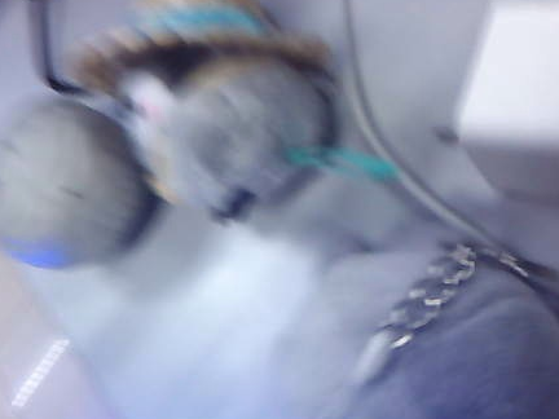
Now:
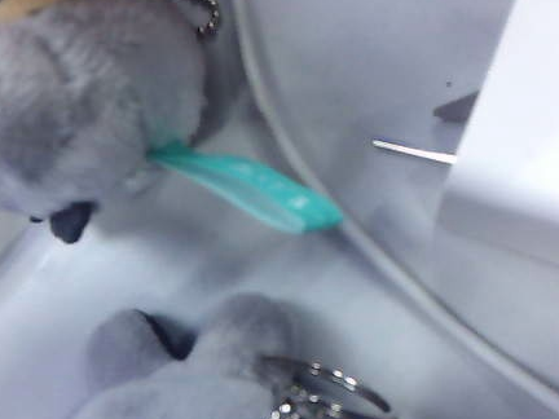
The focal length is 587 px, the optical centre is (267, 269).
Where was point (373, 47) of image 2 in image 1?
[444, 84]
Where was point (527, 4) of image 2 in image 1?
[500, 30]
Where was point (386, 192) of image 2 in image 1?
[459, 180]
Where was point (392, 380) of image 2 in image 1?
hidden
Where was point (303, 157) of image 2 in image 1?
[398, 165]
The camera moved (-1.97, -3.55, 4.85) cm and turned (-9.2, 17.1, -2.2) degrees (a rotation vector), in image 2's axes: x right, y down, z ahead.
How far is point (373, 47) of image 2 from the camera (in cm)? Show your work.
Same point in image 1: (444, 84)
Lens distortion: small
Without the rotation = (444, 84) rotated by (9.2, -17.1, 2.2) degrees = (278, -11)
Parallax in x = 278 - 373 = -95 px
Pixels from centre = 278 - 267 = 11 px
Depth = (focal length * move right - pixels from centre * move ahead) / parallax = (587 * (-1.97) - 11 * 4.85) / (-95) = (-1156.39 - 53.35) / (-95) = -1209.74 / (-95) = 12.7 cm
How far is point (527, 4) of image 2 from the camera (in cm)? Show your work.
Same point in image 1: (500, 30)
Lens distortion: small
Without the rotation = (500, 30) rotated by (9.2, -17.1, 2.2) degrees = (334, -60)
Parallax in x = 334 - 527 = -193 px
Pixels from centre = 334 - 267 = 67 px
Depth = (focal length * move right - pixels from centre * move ahead) / parallax = (587 * (-1.97) - 67 * 4.85) / (-193) = (-1156.39 - 324.95) / (-193) = -1481.34 / (-193) = 7.7 cm
